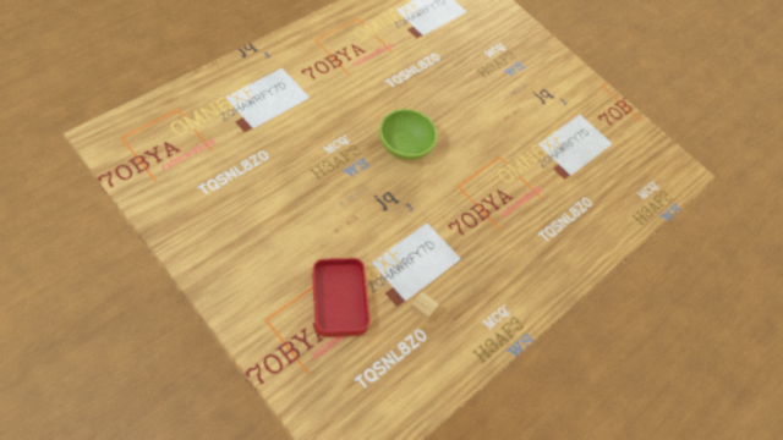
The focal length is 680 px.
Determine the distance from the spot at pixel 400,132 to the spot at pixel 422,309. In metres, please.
0.293

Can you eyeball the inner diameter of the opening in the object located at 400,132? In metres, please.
0.079

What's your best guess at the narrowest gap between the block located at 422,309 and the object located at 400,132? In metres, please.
0.204

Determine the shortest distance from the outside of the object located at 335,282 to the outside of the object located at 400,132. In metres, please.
0.174

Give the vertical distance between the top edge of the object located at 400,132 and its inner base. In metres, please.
0.029

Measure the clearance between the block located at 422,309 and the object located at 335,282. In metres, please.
0.057

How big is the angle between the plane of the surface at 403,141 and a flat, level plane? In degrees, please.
0

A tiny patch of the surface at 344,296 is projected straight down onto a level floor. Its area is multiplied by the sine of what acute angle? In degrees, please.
90

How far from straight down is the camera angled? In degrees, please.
31

